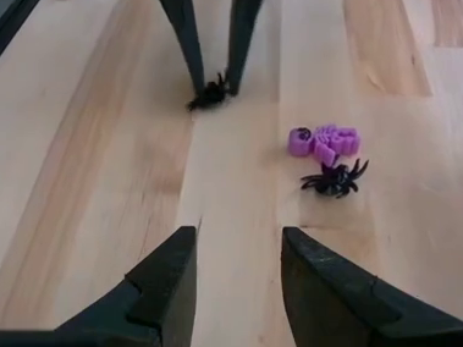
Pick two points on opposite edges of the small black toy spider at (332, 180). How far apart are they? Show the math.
Actual size ≈ 2.8 cm
Edge pixels: (301, 186), (359, 176)
Size in pixels = √((359 - 301)² + (186 - 176)²) = 59 px
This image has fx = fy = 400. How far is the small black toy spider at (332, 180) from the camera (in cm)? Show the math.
Distance from the camera = focal length · actual size / size in pixels = 400 · 2.8 / 59 = 19.0 cm
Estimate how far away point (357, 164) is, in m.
0.193
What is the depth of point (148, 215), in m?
0.187
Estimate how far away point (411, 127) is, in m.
0.212
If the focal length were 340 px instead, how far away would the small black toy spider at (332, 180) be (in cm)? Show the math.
Distance from the camera = focal length · actual size / size in pixels = 340 · 2.8 / 59 = 16.1 cm
